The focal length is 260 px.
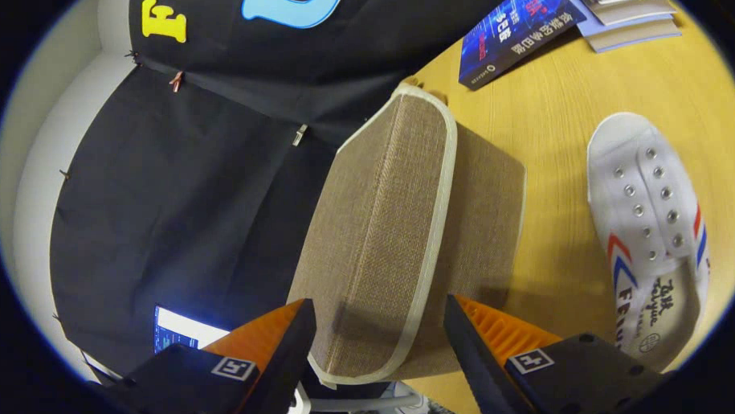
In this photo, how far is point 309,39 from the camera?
67.7cm

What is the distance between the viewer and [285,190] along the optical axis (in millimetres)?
1057

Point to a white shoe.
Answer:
(651,234)

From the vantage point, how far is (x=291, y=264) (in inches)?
40.07

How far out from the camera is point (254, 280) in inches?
37.78

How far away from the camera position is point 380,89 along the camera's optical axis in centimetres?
89.8

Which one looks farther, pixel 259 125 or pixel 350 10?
pixel 259 125

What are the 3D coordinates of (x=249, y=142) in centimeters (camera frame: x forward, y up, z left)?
(102.5, 31.1, 51.2)

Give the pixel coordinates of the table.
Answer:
[558,113]

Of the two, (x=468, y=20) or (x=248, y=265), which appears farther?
(x=248, y=265)

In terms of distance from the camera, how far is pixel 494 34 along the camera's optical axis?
0.31 metres

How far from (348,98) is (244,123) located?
0.48 metres

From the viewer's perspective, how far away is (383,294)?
0.17 m

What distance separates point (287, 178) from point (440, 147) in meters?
0.95

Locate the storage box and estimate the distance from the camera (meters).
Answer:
[389, 234], 0.182 meters

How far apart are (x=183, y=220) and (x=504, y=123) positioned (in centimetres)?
112.4

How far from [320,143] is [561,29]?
1.05 m

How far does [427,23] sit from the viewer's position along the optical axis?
1.755ft

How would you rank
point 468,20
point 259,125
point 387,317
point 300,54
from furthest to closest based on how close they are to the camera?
point 259,125 > point 300,54 > point 468,20 > point 387,317

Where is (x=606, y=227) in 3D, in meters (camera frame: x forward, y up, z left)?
(0.157, -0.023, -0.204)
